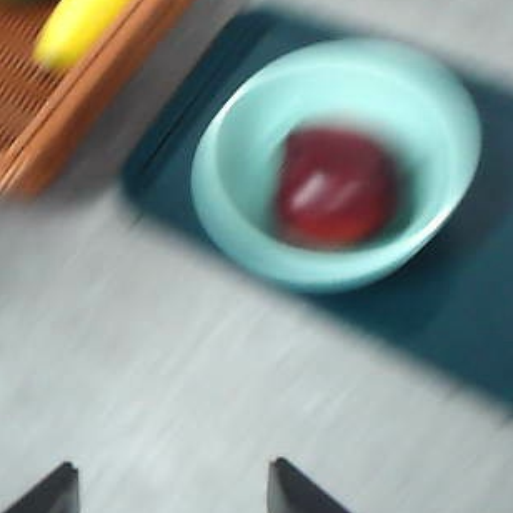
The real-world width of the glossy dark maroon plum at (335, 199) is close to 5.4cm.
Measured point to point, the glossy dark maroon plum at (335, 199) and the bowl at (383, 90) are 6.8cm apart.
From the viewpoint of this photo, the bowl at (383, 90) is 36.8cm away.
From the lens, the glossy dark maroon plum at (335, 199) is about 34.4cm away.
